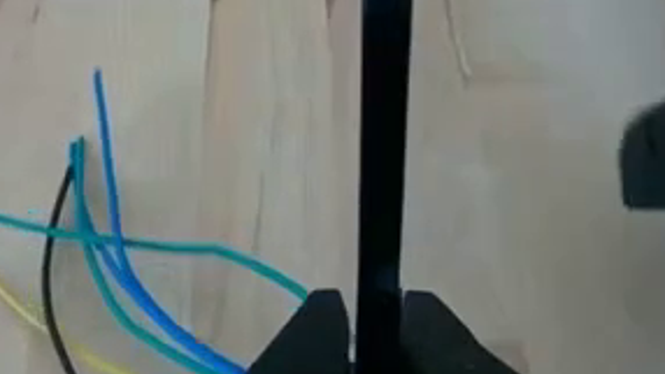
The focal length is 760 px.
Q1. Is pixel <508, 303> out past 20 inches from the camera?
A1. no

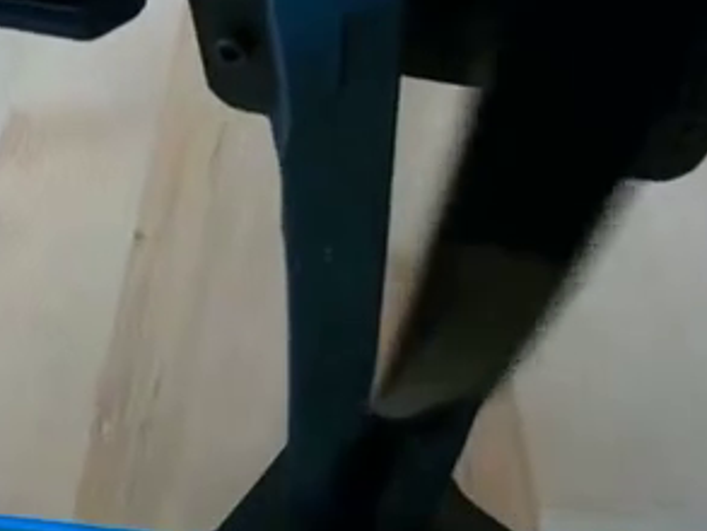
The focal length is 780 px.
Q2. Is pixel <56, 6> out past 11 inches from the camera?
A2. no

